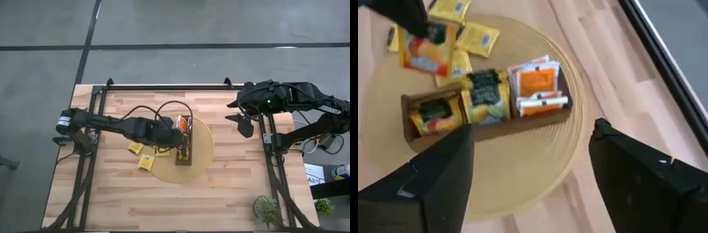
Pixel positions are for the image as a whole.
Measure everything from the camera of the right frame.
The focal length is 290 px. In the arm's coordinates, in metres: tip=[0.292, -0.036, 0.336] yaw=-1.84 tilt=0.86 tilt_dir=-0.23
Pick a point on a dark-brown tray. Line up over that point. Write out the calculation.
Dark-brown tray: at (484, 126)
Where the gripper would land: (526, 219)
Error right in the picture ~ -0.059 m
Error up in the picture ~ 0.120 m
Picture right, in the arm's axes = (cos(yaw), sin(yaw)) = (cos(-1.84), sin(-1.84)) = (-0.266, -0.964)
Picture up, in the arm's axes = (-sin(yaw), cos(yaw)) = (0.964, -0.266)
Move = error right * picture right + error up * picture up = -0.059 * (-0.266, -0.964) + 0.120 * (0.964, -0.266) = (0.131, 0.025) m
Goal = tip + move = (0.292, -0.036) + (0.131, 0.025) = (0.423, -0.011) m
Length of the move = sqrt(0.131**2 + 0.025**2) = 0.133 m
Lined up to begin with (within 0.02 m)? 0.133 >= 0.02, so no
